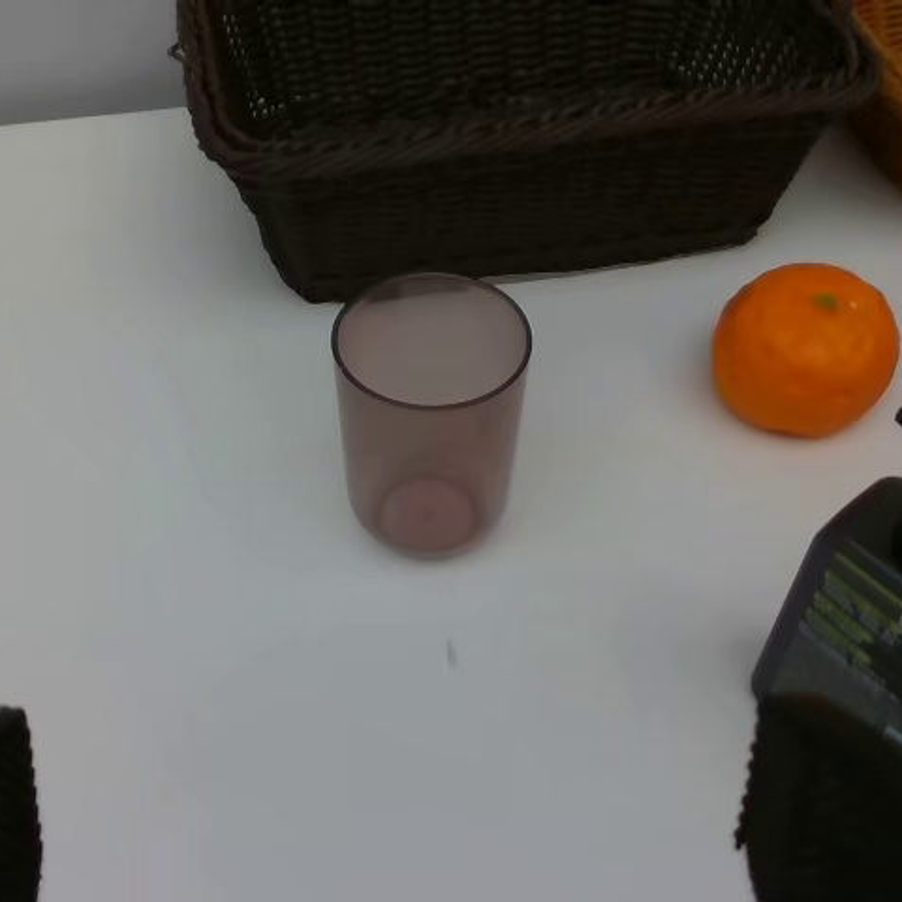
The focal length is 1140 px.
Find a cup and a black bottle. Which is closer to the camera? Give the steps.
Cup: at (431, 414), depth ≈ 37.7 cm
Black bottle: at (874, 630), depth ≈ 34.0 cm
Compare the depths: 34.0 < 37.7
Answer: black bottle
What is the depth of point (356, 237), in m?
0.517
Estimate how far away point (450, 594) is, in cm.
44.7
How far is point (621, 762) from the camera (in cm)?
40.0
